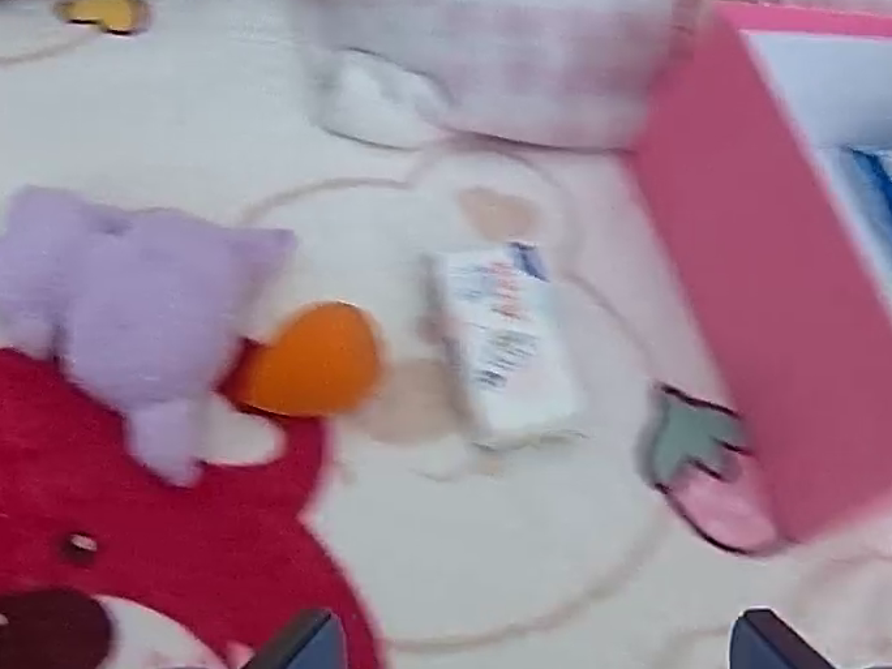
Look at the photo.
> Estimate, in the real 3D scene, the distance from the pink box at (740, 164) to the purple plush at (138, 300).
They're about 23.9 centimeters apart.
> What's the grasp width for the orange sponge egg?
About 5.1 centimeters, judging by the image.
